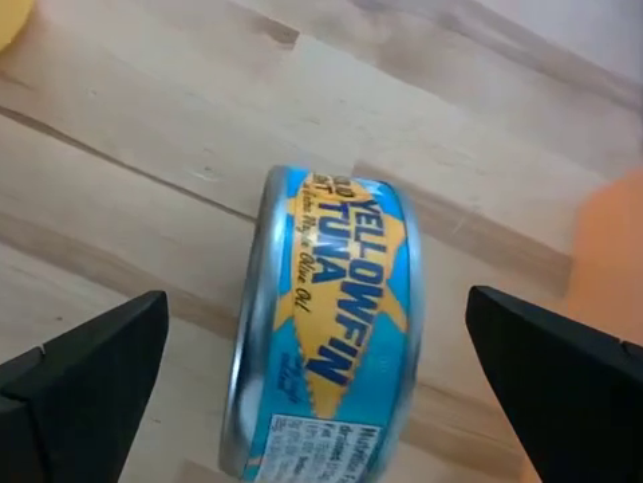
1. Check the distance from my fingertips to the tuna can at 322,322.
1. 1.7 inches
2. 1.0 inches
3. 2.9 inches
2.
